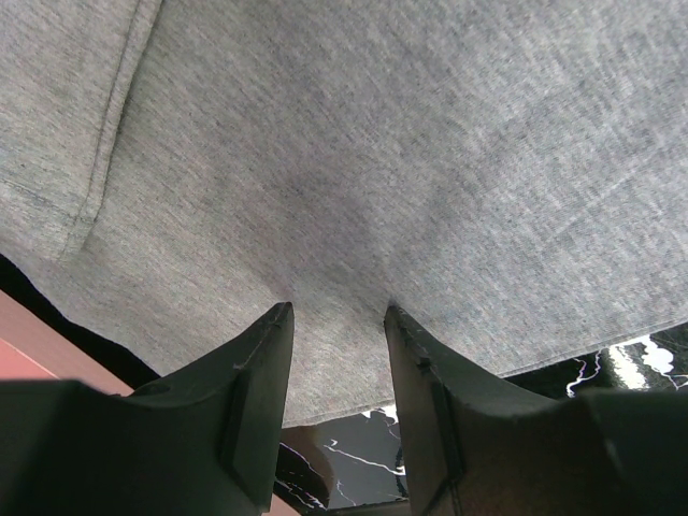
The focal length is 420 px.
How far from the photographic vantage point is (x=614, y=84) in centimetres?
9.2

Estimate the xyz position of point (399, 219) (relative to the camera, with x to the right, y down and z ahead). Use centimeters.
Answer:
(1.6, -1.3, 12.5)

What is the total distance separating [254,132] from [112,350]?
14.4 centimetres

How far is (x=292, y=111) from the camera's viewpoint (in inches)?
4.44

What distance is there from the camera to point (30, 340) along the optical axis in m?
0.173

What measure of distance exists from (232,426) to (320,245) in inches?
2.85

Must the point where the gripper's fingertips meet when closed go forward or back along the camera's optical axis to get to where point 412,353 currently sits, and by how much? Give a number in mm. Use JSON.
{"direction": "back", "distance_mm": 44}

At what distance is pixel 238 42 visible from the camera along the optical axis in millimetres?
104

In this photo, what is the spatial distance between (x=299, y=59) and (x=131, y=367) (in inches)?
6.85

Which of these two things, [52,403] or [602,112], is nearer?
[52,403]

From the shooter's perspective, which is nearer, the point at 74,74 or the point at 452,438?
the point at 452,438

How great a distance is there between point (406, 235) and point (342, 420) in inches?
4.58

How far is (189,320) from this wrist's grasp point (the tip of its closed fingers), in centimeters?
6.8

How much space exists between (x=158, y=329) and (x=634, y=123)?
182 millimetres

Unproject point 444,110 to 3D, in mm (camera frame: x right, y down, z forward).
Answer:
(25, -38, 104)

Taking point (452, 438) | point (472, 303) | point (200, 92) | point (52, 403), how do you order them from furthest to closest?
point (472, 303), point (200, 92), point (452, 438), point (52, 403)

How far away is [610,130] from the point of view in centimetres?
9.8

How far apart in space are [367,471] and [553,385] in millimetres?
123

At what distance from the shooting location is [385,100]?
106 mm

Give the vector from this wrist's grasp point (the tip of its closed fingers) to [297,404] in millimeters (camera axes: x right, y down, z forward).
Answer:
(-21, 48, 49)

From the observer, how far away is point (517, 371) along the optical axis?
15.0 cm

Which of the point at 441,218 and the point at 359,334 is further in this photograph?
the point at 359,334

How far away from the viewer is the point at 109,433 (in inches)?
1.67

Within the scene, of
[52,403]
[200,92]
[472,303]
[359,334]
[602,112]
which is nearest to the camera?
[52,403]

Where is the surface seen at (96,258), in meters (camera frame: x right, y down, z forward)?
(-0.099, -0.001, 0.165)

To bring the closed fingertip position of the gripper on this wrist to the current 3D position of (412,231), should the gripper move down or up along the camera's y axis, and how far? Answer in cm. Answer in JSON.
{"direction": "up", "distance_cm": 2.8}

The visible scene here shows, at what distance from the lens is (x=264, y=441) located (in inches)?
4.15
